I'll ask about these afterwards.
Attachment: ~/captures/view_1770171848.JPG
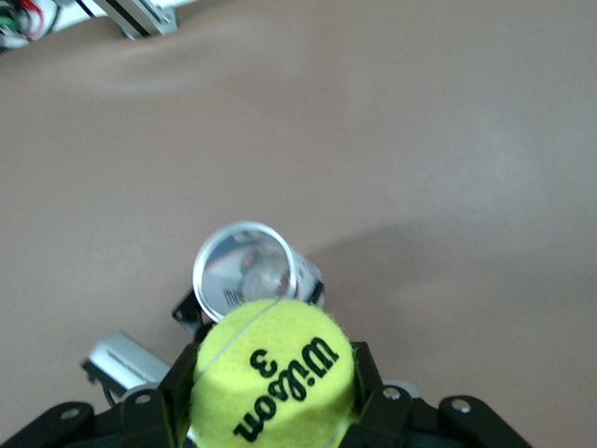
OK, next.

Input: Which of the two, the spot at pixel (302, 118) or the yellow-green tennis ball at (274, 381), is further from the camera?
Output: spot at pixel (302, 118)
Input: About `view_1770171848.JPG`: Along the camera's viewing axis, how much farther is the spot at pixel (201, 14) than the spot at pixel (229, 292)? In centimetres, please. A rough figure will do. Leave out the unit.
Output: 21
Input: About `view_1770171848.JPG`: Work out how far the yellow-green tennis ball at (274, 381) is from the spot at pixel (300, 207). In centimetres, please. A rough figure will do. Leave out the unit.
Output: 34
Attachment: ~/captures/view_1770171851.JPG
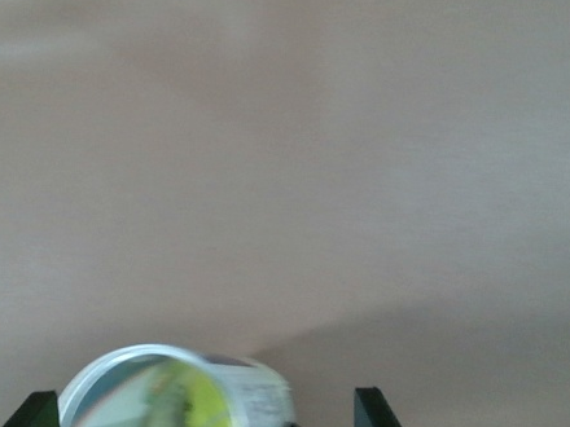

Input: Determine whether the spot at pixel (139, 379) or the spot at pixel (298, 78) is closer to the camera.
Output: spot at pixel (139, 379)
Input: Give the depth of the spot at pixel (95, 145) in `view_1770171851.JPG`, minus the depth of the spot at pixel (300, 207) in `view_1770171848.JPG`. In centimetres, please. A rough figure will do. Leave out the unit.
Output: -6
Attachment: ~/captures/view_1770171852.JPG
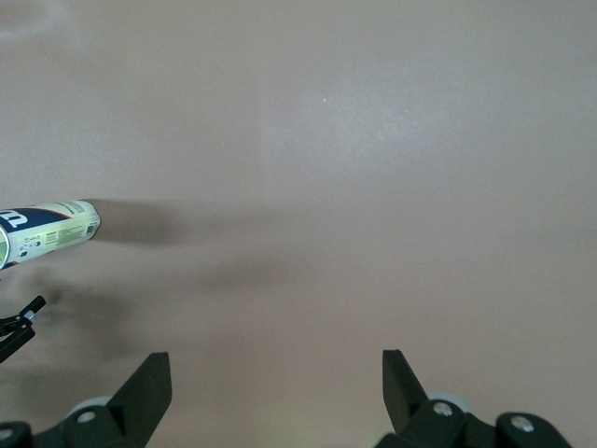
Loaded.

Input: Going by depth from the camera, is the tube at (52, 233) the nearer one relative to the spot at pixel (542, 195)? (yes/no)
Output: yes
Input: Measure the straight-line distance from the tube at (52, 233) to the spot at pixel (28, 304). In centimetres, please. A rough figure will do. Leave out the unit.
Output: 26
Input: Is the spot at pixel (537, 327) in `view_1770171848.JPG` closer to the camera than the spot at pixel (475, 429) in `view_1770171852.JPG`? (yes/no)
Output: no
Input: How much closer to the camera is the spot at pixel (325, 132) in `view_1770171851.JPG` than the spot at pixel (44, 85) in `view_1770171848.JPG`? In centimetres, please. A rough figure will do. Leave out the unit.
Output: 13
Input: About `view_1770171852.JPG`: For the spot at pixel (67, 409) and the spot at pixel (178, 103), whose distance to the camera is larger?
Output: spot at pixel (67, 409)
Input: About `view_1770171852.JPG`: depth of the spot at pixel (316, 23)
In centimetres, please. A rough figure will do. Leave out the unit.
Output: 57
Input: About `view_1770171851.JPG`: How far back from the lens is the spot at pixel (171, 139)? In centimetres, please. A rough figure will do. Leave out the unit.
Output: 40
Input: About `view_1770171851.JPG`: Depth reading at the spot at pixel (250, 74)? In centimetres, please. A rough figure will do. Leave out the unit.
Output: 40
